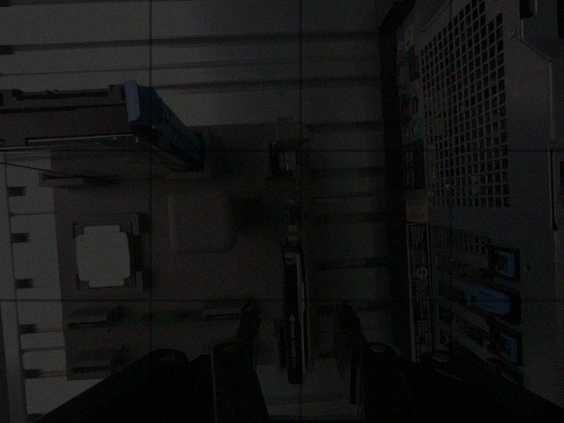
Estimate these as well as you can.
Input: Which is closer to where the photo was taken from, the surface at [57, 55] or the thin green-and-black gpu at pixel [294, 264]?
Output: thin green-and-black gpu at pixel [294, 264]
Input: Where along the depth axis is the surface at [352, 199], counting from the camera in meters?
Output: 0.304
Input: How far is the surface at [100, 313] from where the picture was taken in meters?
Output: 0.274
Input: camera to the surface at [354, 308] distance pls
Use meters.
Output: 0.307
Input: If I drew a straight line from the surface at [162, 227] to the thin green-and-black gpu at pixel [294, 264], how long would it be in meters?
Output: 0.131
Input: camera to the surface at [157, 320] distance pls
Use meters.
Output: 0.274
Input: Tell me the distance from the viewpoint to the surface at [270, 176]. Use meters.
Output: 0.272
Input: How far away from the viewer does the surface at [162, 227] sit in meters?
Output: 0.293
